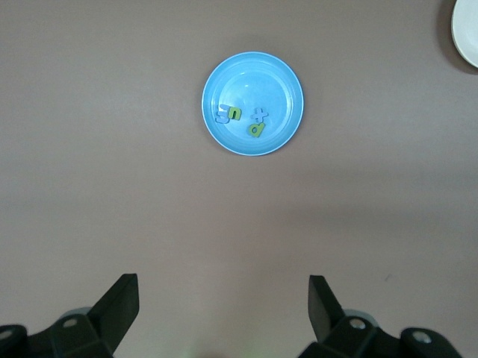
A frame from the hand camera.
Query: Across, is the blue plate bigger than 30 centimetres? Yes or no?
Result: No.
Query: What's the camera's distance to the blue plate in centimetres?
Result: Estimated at 58.0 centimetres.
